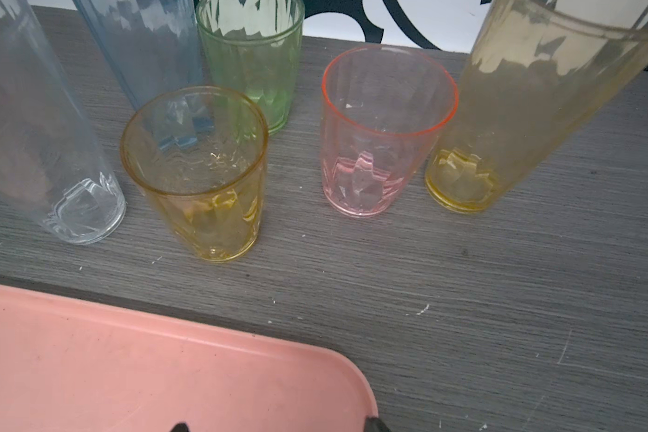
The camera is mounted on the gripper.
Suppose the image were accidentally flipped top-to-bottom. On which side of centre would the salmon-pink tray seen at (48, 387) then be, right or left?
left
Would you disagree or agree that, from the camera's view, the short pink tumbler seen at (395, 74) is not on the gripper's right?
disagree
